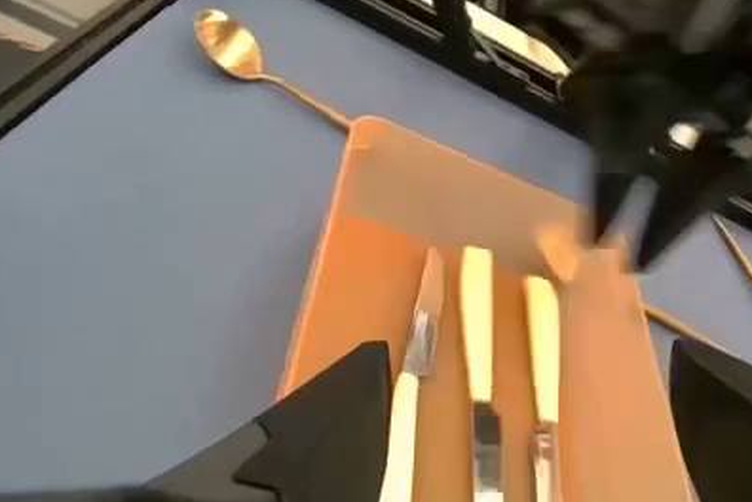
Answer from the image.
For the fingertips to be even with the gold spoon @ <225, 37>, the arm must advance 14 inches.
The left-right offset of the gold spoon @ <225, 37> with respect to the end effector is 7 inches to the left.
